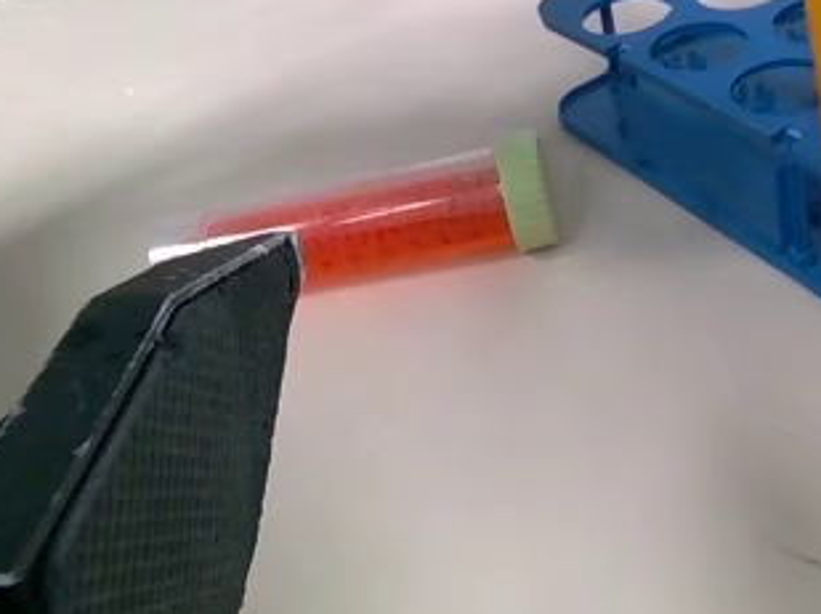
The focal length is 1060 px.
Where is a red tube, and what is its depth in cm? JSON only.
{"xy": [375, 227], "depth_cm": 29.1}
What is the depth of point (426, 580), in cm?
21.8
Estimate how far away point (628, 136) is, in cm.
32.6
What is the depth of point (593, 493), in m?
0.231
